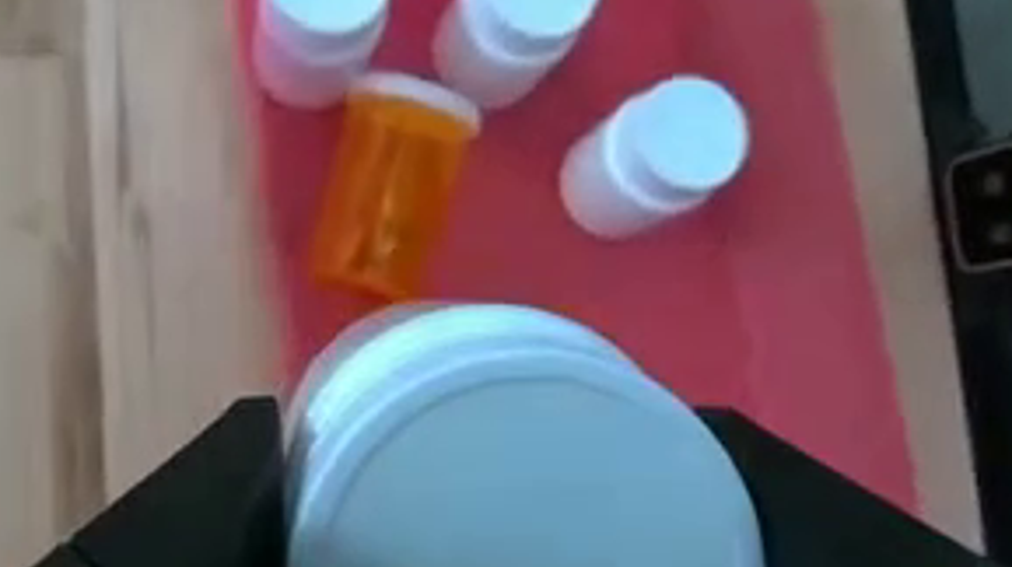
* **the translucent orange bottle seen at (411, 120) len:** 68 mm
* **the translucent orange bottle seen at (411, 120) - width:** 40 mm
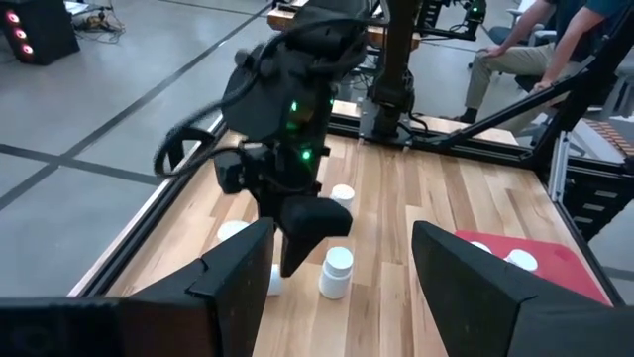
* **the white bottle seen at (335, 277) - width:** 38 mm
